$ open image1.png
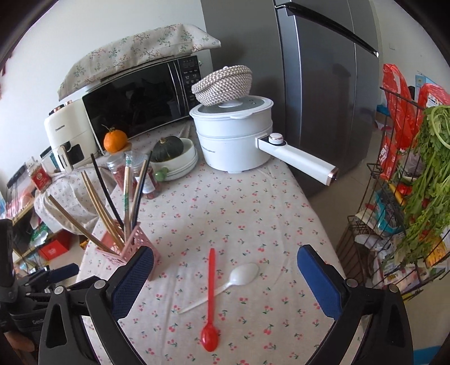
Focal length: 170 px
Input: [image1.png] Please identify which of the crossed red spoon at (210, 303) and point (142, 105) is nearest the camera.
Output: The crossed red spoon at (210, 303)
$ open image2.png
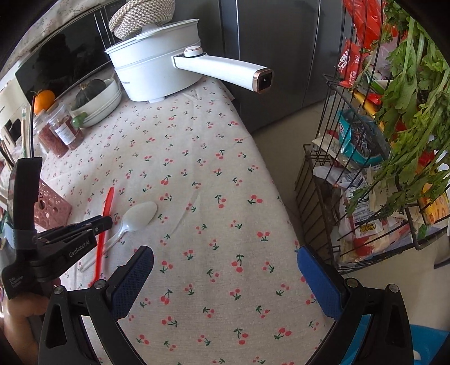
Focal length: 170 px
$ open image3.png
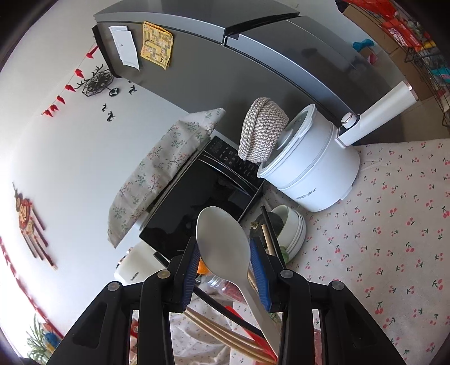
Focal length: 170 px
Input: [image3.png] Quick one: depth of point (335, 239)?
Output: 28.4 centimetres
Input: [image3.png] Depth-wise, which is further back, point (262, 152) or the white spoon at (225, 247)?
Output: Point (262, 152)
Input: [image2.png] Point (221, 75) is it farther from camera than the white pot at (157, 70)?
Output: No
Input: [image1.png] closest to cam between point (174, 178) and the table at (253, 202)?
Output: The table at (253, 202)
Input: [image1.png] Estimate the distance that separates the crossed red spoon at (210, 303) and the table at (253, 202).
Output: 24.2 centimetres
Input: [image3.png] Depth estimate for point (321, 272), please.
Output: 25.9 centimetres
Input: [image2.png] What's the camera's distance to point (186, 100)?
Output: 33.3 centimetres
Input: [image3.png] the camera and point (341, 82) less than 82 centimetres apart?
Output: Yes
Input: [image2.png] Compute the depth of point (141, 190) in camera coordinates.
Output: 23.0 centimetres
